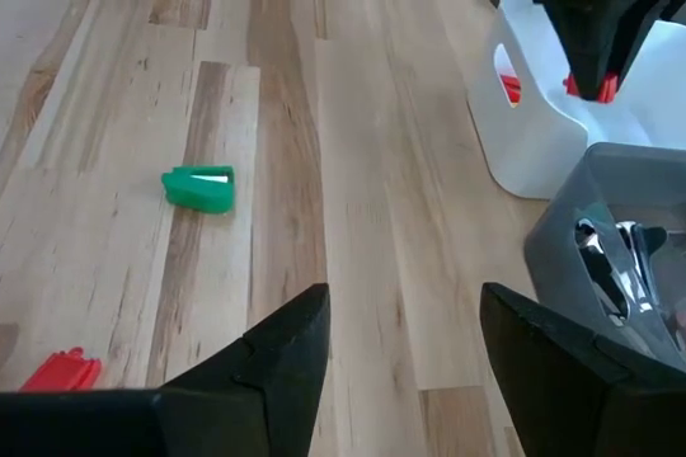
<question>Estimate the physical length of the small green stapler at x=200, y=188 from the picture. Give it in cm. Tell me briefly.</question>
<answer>Estimated 3.8 cm.</answer>
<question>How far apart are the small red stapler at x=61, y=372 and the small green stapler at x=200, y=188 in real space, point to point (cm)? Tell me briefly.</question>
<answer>Somewhere around 10.9 cm.</answer>
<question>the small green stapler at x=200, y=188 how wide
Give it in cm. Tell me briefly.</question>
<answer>The small green stapler at x=200, y=188: about 2.6 cm.</answer>
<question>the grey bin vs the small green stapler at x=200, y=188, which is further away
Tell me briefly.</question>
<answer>The farther one is the small green stapler.</answer>
